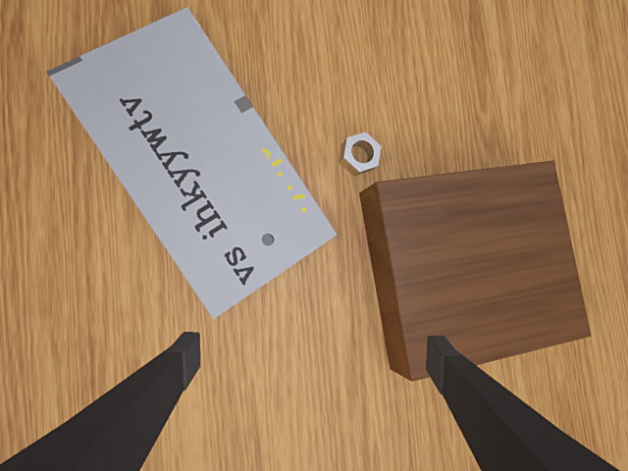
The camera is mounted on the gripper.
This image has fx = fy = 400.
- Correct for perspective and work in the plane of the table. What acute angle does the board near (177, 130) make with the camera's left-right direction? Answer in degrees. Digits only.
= 56
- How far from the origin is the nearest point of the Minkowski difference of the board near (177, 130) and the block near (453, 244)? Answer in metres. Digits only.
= 0.019
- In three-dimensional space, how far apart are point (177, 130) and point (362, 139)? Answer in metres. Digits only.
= 0.094
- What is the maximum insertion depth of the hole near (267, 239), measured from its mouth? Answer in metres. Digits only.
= 0.007
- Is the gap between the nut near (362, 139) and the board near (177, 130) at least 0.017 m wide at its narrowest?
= Yes.
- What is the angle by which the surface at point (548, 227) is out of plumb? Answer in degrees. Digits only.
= 90
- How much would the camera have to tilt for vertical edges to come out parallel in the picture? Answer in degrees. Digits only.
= 76
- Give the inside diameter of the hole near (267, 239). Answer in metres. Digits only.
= 0.006
